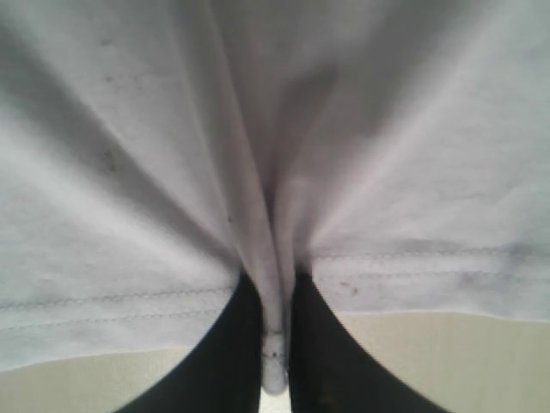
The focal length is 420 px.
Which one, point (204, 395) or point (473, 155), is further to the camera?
point (473, 155)

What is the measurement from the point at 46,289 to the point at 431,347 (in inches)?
4.66

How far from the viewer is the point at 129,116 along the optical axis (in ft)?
0.339

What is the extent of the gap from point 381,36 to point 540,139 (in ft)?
0.171

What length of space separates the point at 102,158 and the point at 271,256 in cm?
5.0

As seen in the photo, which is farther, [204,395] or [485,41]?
[485,41]

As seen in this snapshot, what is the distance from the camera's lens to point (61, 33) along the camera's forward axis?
9.5 centimetres

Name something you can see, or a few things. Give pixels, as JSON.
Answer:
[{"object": "hem", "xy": [274, 366]}]

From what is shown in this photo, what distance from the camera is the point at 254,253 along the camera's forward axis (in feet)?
0.380

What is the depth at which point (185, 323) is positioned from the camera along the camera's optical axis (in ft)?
0.413

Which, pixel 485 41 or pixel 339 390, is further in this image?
pixel 485 41

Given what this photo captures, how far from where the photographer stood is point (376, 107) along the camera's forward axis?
10.4 cm

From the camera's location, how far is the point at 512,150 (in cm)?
11.4

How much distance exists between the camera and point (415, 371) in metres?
0.140

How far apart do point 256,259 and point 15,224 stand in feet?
0.210

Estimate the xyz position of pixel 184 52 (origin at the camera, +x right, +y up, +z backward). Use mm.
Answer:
(-20, 31, -98)

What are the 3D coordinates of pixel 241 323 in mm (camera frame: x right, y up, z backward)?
(-7, -28, -89)

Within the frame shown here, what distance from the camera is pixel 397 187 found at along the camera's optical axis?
115 millimetres
